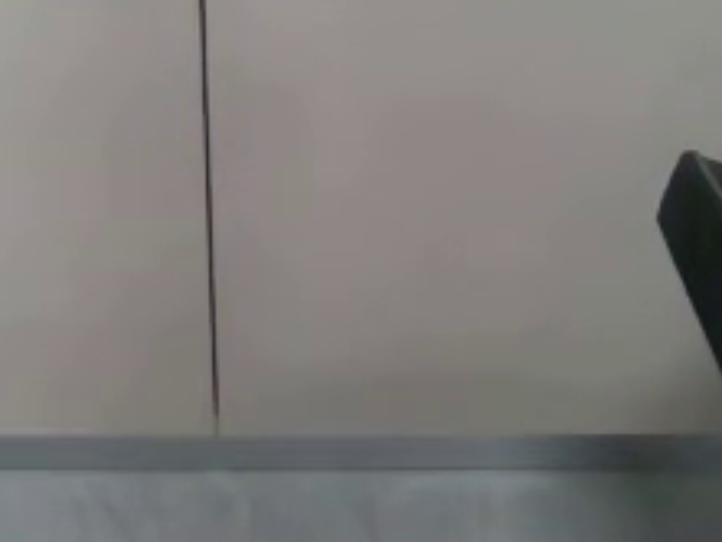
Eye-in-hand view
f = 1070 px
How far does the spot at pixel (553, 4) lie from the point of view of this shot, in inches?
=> 21.0in
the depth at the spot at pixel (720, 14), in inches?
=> 21.5in
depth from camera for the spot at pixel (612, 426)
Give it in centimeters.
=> 76.2cm
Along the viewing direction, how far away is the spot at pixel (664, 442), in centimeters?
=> 86.7cm
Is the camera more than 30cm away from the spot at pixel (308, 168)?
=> yes
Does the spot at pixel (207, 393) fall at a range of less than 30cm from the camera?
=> no
